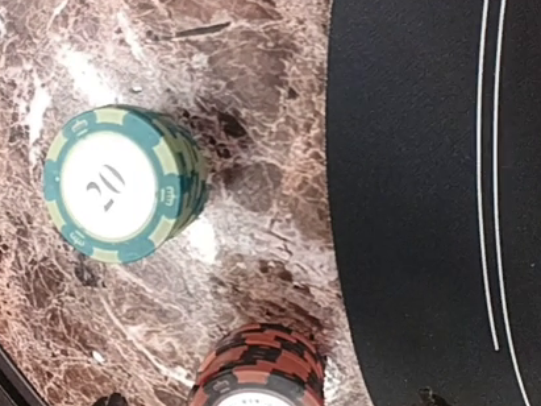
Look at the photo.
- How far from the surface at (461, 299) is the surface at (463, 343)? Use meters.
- 0.016 m
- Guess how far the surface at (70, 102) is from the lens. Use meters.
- 0.136 m
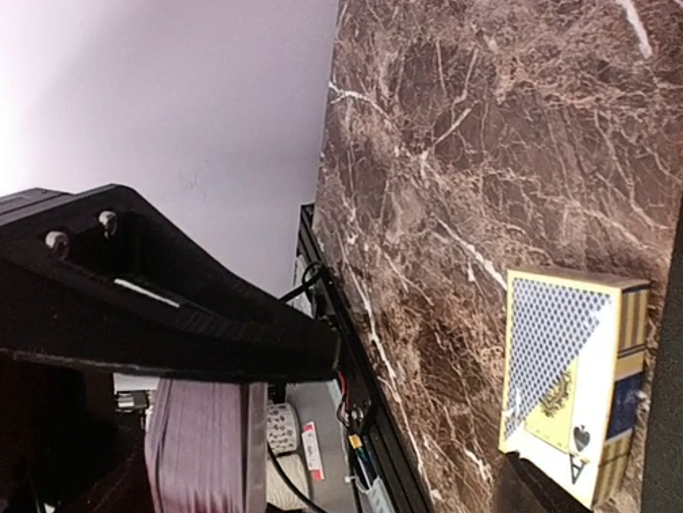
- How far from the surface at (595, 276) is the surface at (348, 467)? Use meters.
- 0.410 m
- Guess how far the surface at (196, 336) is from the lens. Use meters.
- 0.081 m
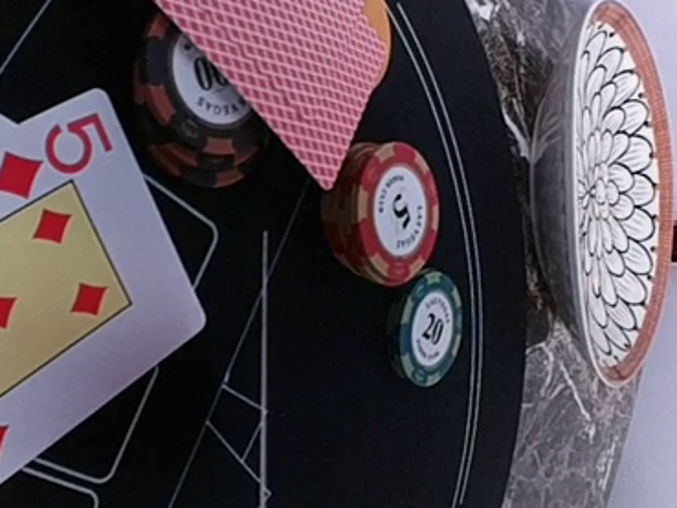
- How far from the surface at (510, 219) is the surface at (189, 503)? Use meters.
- 0.187 m
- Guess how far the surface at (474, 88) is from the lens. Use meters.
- 0.247 m
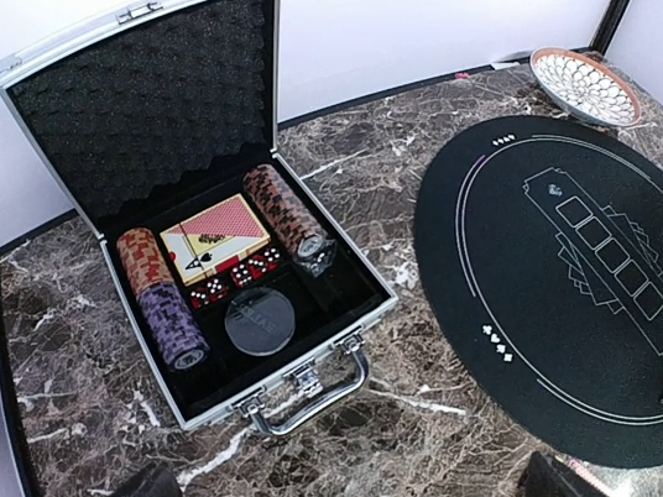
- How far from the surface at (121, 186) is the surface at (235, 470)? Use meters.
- 0.264 m
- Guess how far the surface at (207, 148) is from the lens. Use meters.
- 0.388 m
